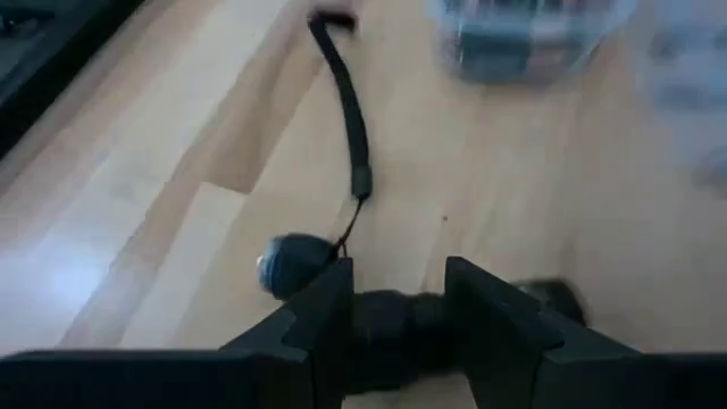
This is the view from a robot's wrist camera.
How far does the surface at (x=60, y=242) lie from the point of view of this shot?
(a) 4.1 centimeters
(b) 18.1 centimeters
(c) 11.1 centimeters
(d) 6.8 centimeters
(b)
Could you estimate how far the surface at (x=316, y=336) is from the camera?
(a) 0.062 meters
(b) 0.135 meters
(a)
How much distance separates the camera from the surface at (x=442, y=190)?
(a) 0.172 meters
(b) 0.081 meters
(a)
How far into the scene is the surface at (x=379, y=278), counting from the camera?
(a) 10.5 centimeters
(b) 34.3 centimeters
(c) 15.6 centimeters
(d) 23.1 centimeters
(c)
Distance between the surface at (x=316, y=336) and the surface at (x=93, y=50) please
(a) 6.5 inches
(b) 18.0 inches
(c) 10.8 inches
(c)
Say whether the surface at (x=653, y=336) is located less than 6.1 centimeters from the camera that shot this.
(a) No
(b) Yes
(a)
